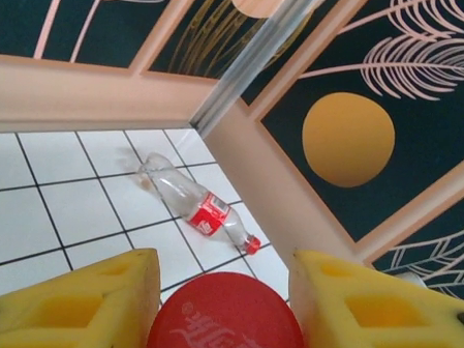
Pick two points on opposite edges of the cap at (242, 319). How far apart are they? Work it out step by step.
Actual size ≈ 2.7 cm
Edges: (156, 319), (295, 319)
Apparent size = 295 - 156 = 139 px
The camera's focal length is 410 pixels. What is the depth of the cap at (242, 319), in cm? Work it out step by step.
Distance = focal length · actual size / apparent size = 410 · 2.7 / 139 = 8.0 cm
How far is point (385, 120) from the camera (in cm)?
71.8
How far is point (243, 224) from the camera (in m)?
0.791
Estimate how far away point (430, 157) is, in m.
0.672
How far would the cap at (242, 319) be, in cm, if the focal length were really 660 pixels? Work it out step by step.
Distance = focal length · actual size / apparent size = 660 · 2.7 / 139 = 12.8 cm
